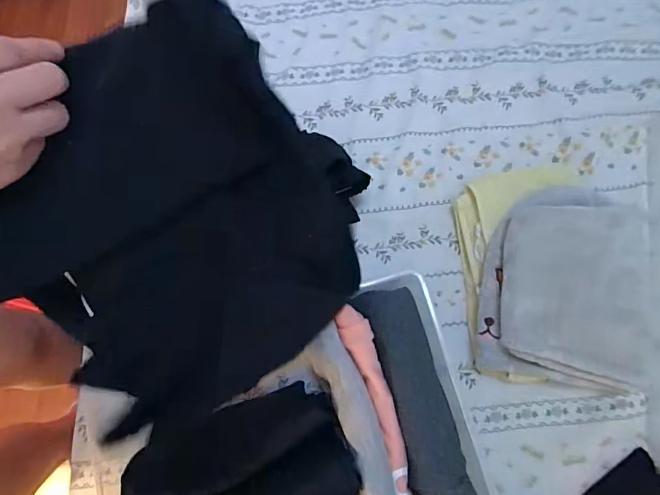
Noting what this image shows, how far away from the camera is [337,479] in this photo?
0.380 m

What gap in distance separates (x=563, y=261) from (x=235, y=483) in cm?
39.3

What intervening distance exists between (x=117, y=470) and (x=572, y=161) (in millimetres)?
661

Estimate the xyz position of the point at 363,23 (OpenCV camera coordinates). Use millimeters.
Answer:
(48, -321, 627)

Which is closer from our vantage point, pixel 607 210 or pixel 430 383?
pixel 430 383

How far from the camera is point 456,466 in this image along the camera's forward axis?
0.381m

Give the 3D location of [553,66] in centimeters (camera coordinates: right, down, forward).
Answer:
(30.9, -25.0, 60.8)

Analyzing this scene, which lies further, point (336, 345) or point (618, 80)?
point (618, 80)

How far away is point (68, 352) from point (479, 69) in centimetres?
78.1

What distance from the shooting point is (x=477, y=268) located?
1.688ft

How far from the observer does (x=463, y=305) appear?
53.3cm

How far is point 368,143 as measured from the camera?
583 mm

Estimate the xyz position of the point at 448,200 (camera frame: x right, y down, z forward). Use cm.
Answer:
(15.0, -5.9, 55.9)

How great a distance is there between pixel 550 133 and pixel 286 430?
49.1 centimetres

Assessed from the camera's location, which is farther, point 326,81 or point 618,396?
point 326,81

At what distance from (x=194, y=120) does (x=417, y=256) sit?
1.104ft

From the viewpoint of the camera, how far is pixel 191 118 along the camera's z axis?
29.6cm

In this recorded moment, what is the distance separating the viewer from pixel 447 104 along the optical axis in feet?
1.956

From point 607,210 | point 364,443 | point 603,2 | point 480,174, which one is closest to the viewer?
point 364,443

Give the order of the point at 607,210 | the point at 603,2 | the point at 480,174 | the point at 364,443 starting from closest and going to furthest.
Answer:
the point at 364,443, the point at 607,210, the point at 480,174, the point at 603,2

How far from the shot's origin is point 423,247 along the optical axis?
0.549 metres

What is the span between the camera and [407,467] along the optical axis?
39.7 cm

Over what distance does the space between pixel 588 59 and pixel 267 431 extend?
631 mm
